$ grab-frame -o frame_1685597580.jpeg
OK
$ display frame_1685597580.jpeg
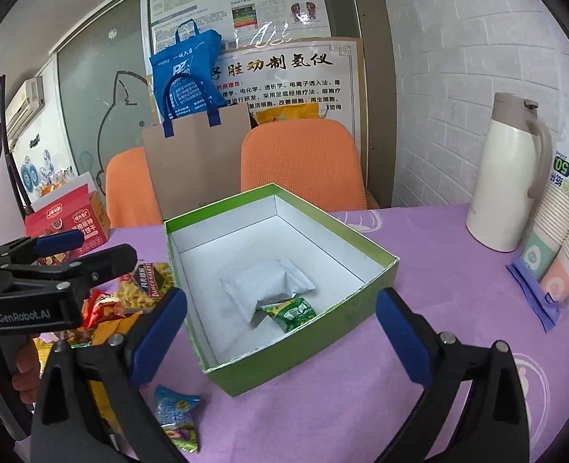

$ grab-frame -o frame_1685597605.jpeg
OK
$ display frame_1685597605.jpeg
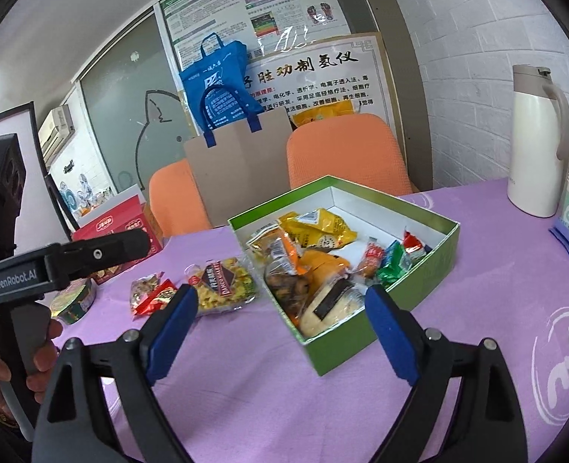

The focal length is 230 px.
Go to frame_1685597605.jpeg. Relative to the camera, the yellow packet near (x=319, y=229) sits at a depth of 0.279 metres.
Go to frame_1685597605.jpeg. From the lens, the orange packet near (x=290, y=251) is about 0.221 metres away.
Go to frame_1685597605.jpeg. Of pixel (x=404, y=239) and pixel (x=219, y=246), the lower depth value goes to pixel (x=404, y=239).
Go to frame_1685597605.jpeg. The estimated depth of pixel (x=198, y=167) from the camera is 0.771 metres.
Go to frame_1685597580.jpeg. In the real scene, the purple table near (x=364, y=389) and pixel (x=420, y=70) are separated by 0.825 metres, point to point.
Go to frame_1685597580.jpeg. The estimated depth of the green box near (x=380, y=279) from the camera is 0.198 metres.
